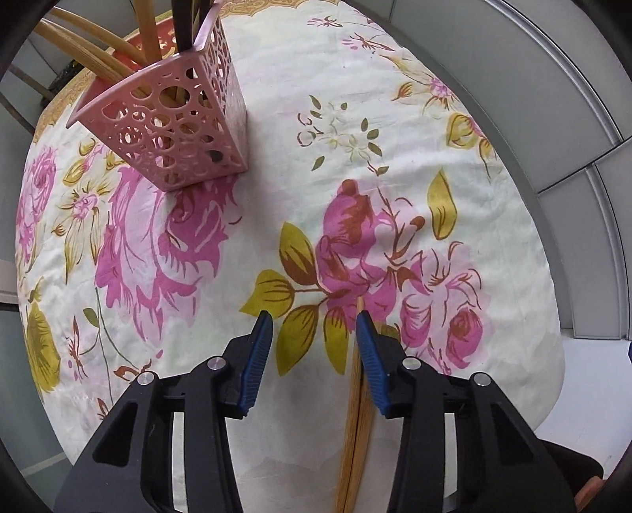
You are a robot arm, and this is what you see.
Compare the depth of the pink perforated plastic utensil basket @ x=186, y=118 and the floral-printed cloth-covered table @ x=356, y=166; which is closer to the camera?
The pink perforated plastic utensil basket
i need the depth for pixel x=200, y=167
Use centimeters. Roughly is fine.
14 centimetres
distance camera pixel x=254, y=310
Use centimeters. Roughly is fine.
14 centimetres
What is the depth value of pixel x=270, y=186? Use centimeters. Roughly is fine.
15 centimetres
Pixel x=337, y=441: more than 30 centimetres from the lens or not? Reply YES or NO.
NO
